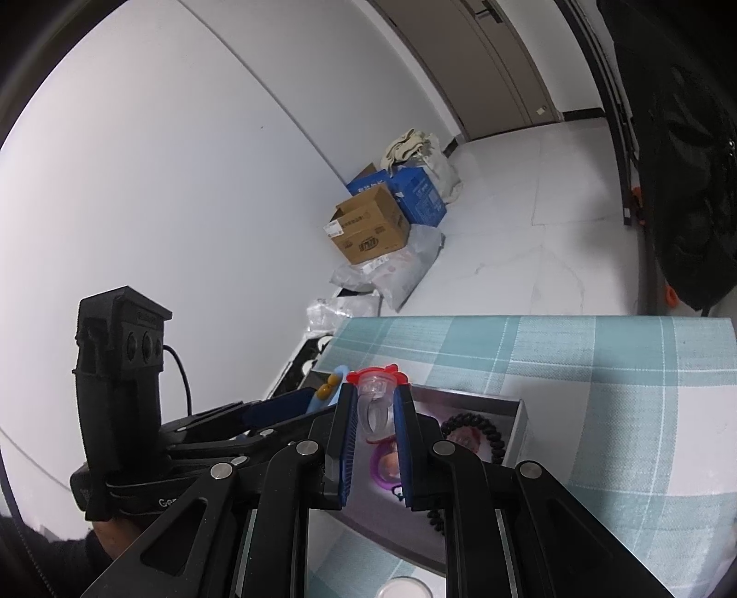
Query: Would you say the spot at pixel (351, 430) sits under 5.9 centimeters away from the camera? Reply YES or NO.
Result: NO
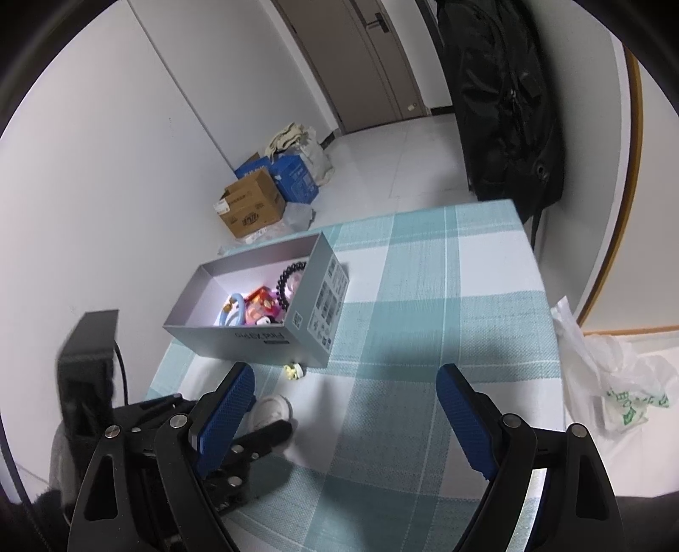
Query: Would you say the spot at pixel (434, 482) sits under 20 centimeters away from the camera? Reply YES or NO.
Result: YES
